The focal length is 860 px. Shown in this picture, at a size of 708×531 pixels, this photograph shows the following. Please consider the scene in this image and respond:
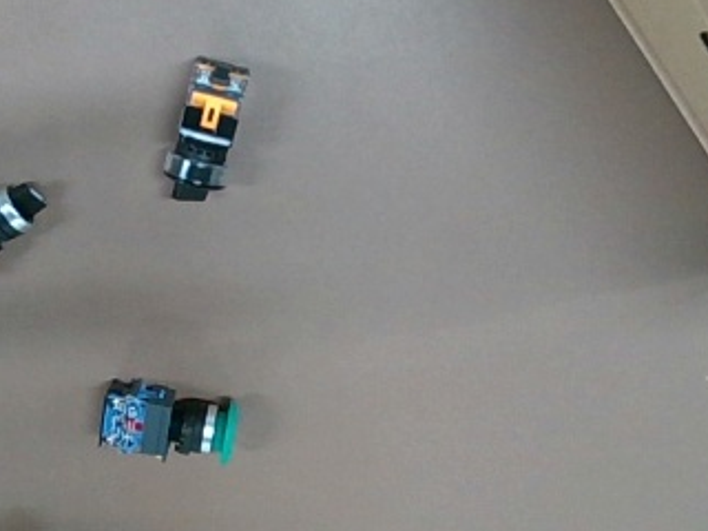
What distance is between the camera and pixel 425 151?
49.1 centimetres

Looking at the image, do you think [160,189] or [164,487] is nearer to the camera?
[160,189]

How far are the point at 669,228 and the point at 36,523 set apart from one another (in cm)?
42.4

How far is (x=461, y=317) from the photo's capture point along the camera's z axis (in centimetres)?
52.0

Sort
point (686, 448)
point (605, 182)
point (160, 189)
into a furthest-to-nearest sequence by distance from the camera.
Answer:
point (686, 448), point (605, 182), point (160, 189)

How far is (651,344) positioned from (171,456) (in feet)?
0.983

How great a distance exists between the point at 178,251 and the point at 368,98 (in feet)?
0.453

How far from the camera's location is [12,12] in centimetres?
44.0

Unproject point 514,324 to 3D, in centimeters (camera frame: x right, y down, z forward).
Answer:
(9.4, 3.5, 52.6)

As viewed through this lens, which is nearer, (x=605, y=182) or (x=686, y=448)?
(x=605, y=182)

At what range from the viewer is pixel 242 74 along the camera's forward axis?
1.433 ft

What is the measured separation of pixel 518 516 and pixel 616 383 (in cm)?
10.5

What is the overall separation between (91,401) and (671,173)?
1.196 ft

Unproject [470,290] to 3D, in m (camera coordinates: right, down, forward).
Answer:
(0.067, 0.015, 0.517)

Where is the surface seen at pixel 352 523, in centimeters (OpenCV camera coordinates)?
(-0.2, 16.3, 54.9)

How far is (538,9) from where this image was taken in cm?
47.7

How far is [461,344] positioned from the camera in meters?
0.525

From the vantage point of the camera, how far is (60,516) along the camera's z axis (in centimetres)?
52.3

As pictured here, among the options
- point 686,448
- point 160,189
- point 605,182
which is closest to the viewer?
point 160,189

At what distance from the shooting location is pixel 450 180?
1.630 feet

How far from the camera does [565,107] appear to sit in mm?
494

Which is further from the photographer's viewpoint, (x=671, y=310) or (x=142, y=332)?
(x=671, y=310)

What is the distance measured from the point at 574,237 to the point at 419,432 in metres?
0.149
